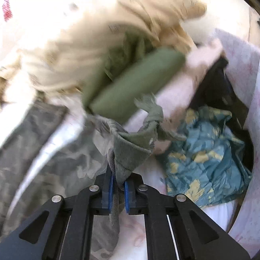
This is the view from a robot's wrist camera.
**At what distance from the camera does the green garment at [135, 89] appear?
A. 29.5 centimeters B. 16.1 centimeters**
B.

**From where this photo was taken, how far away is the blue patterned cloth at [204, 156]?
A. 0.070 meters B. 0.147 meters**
B.

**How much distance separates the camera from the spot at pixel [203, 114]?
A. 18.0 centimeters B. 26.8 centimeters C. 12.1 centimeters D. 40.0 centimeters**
A.

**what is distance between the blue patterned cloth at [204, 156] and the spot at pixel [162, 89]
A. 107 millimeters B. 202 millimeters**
A.

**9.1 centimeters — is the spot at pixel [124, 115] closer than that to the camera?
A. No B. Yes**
A.

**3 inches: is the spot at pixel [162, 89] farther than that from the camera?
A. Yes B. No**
A.

